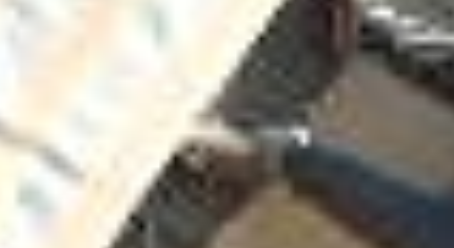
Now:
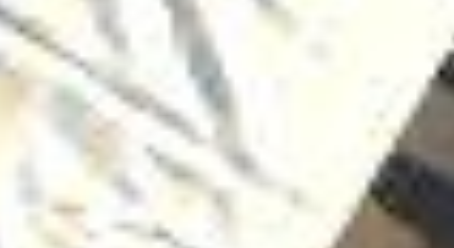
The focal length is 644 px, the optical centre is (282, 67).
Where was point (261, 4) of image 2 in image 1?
out of view
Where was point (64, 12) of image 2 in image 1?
out of view
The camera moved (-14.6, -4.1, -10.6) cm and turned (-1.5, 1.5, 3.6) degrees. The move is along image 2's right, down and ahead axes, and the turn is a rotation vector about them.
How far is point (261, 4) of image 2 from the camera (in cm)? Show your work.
Same point in image 1: out of view, so can't triangulate
Estimated depth ≈ 38.7 cm
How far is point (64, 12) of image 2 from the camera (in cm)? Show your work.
Same point in image 1: out of view, so can't triangulate
Estimated depth ≈ 31.8 cm
